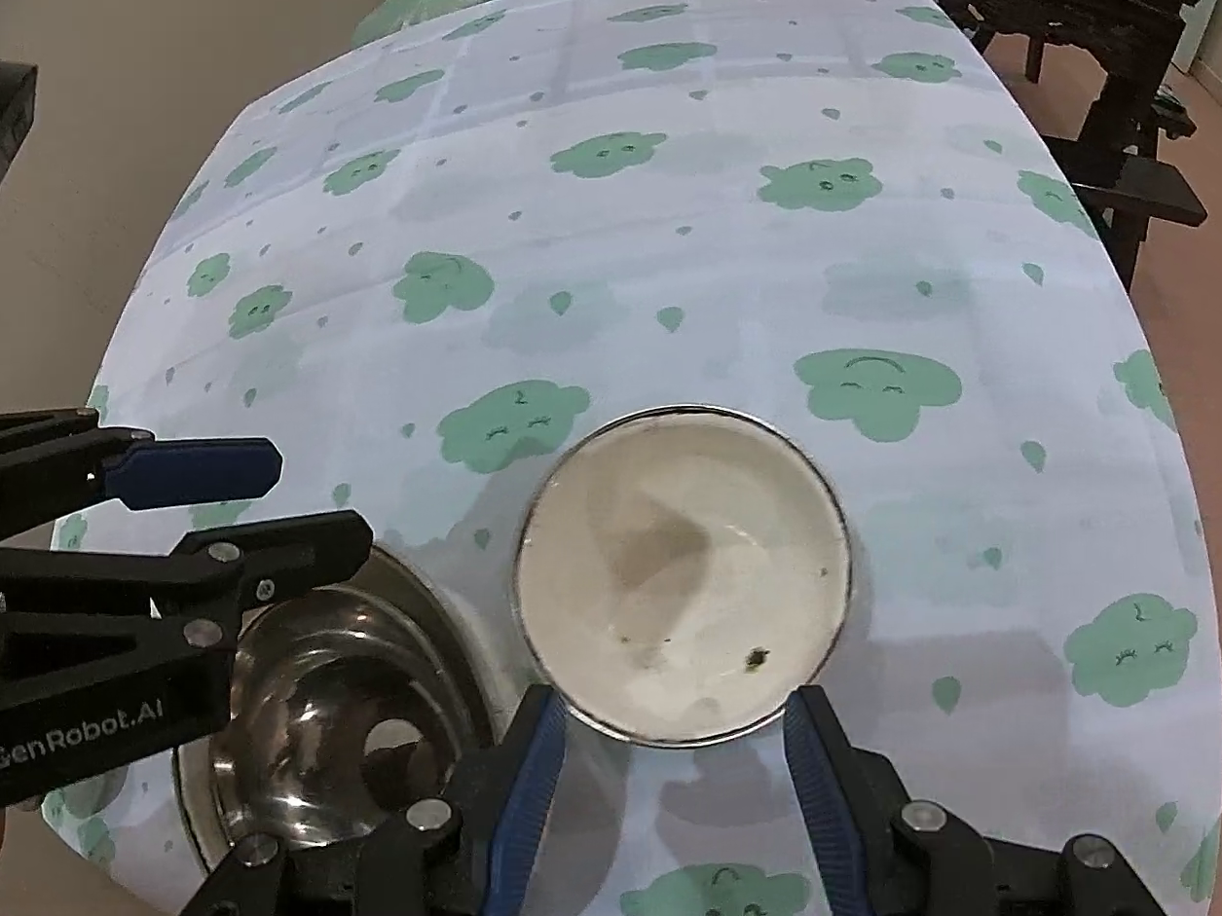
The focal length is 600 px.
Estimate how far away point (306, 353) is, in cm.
29.1
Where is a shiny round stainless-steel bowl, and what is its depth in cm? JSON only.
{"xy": [358, 699], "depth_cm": 19.7}
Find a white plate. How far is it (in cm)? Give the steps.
Pixel: (683, 549)
Edges: (682, 408), (682, 745)
Span in the image = 745 - 408 = 337 px
Actual span ≈ 11.5 cm
Distance = focal length · actual span / span in the image = 600 · 11.5 / 337 = 20.5 cm
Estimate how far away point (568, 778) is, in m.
0.210
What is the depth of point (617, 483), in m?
0.214
